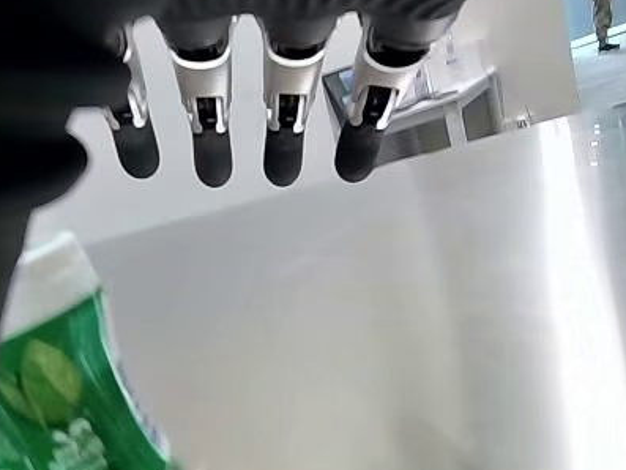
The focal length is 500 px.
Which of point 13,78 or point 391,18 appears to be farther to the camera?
point 391,18

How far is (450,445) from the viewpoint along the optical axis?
15.5 centimetres

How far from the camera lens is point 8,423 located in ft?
0.372

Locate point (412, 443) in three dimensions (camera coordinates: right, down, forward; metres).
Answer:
(0.031, 0.066, 0.159)

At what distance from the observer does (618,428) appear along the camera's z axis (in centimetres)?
14.9

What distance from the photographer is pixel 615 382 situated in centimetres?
16.9

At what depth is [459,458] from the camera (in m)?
0.150

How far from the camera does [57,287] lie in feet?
0.398

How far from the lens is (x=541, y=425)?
157 millimetres

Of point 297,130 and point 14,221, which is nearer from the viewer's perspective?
point 14,221

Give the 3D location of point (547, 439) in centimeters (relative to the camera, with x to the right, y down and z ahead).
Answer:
(6.6, 5.9, 15.1)

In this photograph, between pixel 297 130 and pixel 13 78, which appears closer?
pixel 13 78

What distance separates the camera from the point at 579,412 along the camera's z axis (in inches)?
6.26

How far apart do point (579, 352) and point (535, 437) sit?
49 mm

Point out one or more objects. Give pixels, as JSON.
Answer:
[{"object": "green can", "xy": [87, 456]}]

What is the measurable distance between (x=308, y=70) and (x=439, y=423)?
0.389 ft

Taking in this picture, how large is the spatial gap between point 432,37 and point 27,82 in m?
0.080

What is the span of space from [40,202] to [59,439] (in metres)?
0.095
